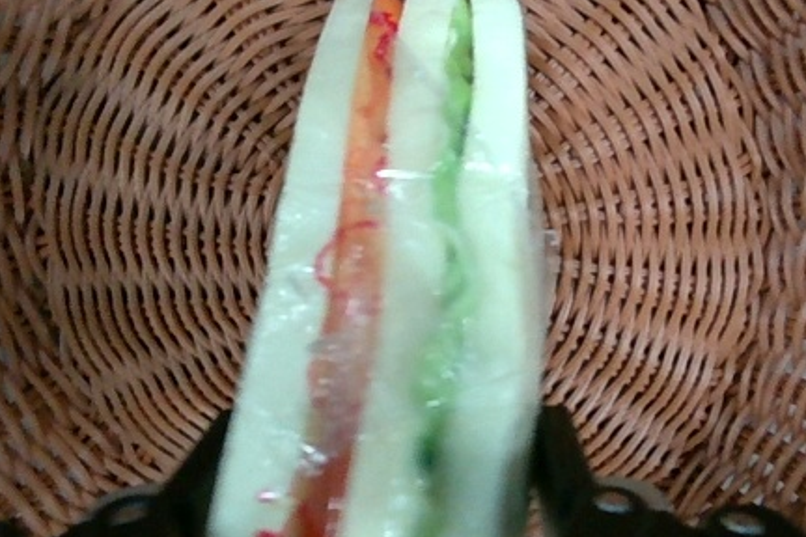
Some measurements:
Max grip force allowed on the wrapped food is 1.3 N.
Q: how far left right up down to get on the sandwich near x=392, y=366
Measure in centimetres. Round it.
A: left: 1 centimeter, up: 3 centimeters
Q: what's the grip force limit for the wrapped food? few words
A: 1.3 N max
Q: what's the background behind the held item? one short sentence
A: It's brown woven wicker.
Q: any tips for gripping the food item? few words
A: grip gently, it squashes easily
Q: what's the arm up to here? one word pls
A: Grasping
